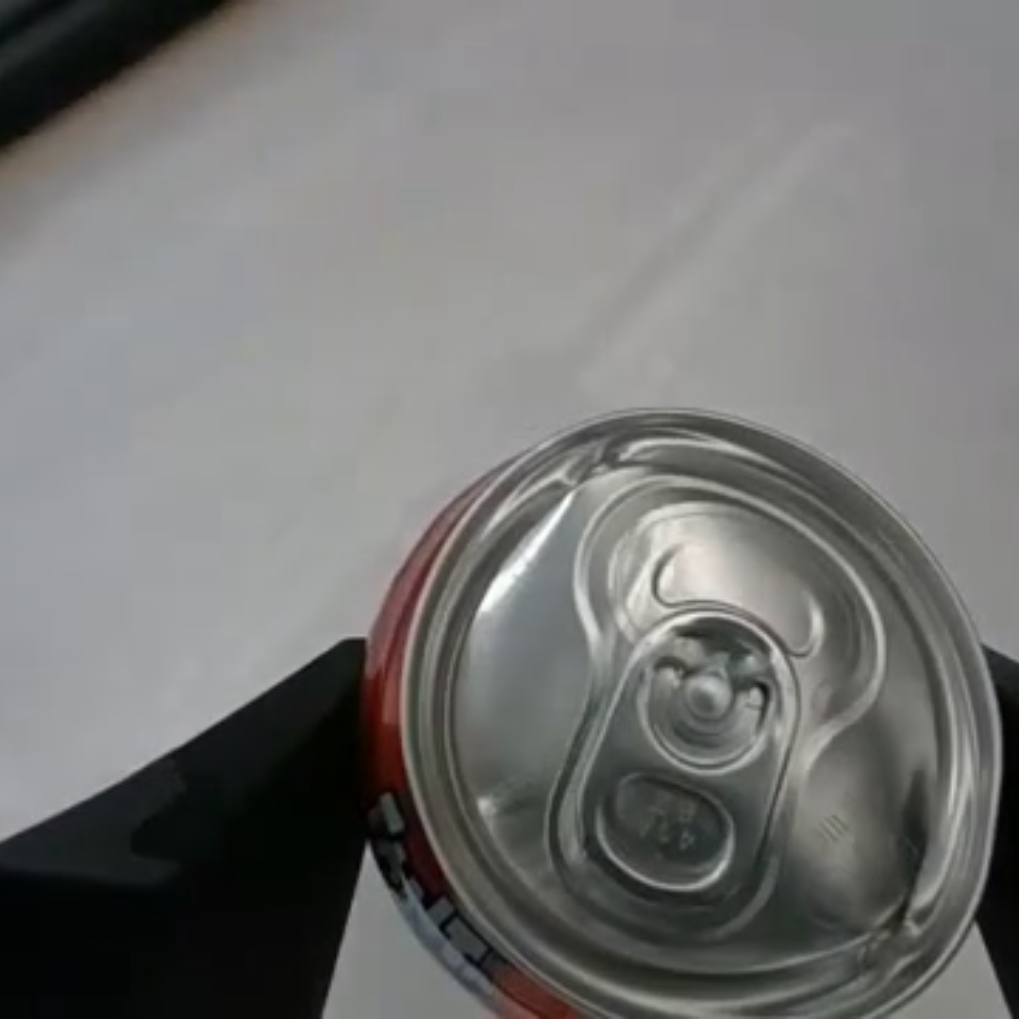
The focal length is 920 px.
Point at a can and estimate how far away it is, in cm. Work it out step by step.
Location: (680, 709)
Edge pixels: (366, 714), (994, 714)
Size in the image = 994 − 366 = 628 px
True size ≈ 5.8 cm
Depth = focal length × true size / size in the image = 920 × 5.8 / 628 = 8.5 cm
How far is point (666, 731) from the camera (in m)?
0.081
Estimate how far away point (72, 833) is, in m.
0.062
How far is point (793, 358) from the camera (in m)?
0.248
